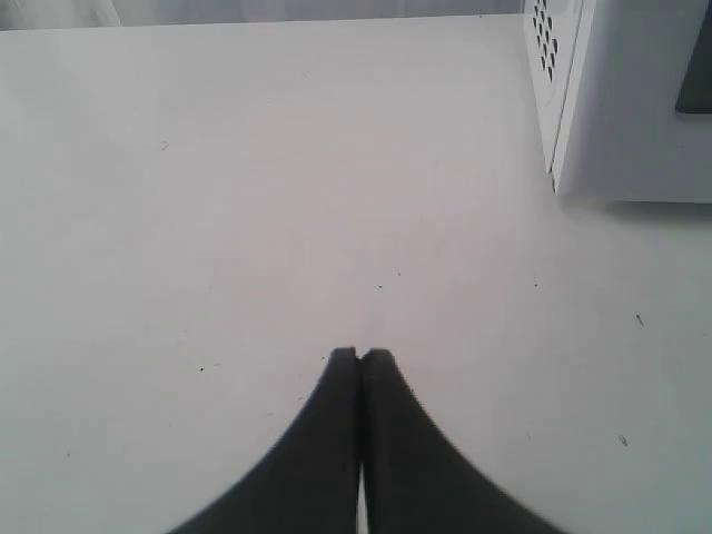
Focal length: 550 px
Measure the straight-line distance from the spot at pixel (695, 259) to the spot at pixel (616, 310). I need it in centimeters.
Around 7.0 cm.
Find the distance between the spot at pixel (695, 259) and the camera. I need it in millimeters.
Around 325 mm.
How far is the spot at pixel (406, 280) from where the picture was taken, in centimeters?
Around 32.5 cm.
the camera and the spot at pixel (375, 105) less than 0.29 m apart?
No.
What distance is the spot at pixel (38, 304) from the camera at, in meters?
Around 0.328 m.
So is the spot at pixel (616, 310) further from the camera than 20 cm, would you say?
Yes.
